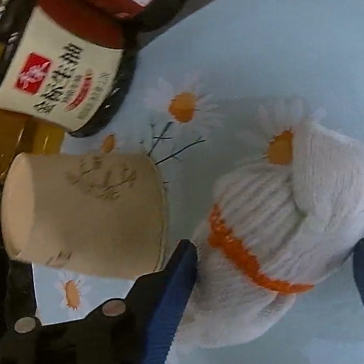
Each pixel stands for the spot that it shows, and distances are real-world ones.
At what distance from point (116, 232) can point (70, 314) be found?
6.04 inches

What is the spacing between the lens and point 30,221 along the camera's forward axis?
13.1 centimetres

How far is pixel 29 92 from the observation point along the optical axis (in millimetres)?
186

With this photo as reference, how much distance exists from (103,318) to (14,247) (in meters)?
0.090

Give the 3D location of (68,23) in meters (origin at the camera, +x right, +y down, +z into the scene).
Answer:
(-0.080, -0.098, 0.181)

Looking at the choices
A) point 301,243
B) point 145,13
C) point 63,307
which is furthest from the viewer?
point 63,307

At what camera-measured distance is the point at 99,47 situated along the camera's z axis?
20.2 cm

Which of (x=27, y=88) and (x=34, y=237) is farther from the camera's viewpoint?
(x=27, y=88)

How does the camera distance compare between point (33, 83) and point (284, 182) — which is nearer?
point (284, 182)

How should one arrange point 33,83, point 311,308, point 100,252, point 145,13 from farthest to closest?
1. point 145,13
2. point 33,83
3. point 100,252
4. point 311,308

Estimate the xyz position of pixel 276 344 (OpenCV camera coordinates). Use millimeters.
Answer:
(41, 80, 136)

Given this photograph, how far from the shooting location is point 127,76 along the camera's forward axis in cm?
22.4

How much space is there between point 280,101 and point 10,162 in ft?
0.804

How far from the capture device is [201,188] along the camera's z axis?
0.175 m

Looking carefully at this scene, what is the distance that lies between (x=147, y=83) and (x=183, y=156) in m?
0.068

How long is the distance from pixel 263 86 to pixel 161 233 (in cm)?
9.9

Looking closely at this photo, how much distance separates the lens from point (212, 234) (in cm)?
11.9

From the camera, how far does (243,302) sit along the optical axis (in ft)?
0.368

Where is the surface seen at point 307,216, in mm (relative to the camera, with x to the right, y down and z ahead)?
(40, 12, 98)

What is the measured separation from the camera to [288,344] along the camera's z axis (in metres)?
0.132

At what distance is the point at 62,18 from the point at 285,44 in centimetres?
14.0

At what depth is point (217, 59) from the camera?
0.178 meters

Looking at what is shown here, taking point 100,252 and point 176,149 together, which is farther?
point 176,149
